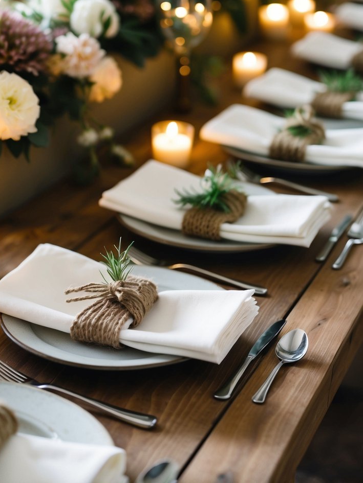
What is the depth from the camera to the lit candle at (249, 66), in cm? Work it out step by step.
Opposite edges: (232, 69), (266, 69)
Real span across the line of sight: about 9.9 cm
Span in the image = 266 - 232 = 34 px
Focal length: about 720 px
Depth = focal length * real span / span in the image = 720 * 9.9 / 34 = 209.6 cm
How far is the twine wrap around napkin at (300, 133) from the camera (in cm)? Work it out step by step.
Opposite edges: (313, 112), (269, 156)
Real span across the line of sight: about 13.5 cm
Span in the image = sqrt((313 - 269)^2 + (156 - 112)^2) = 62 px
Depth = focal length * real span / span in the image = 720 * 13.5 / 62 = 156.8 cm
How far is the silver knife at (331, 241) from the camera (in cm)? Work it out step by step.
Opposite edges: (350, 215), (317, 262)
Real span across the line of sight: about 10.4 cm
Span in the image = sqrt((350 - 317)^2 + (262 - 215)^2) = 57 px
Depth = focal length * real span / span in the image = 720 * 10.4 / 57 = 131.4 cm
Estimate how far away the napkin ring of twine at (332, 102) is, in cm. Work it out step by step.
Opposite edges: (315, 94), (353, 98)
Real span across the line of sight: about 9.4 cm
Span in the image = sqrt((353 - 315)^2 + (98 - 94)^2) = 38 px
Depth = focal length * real span / span in the image = 720 * 9.4 / 38 = 178.1 cm
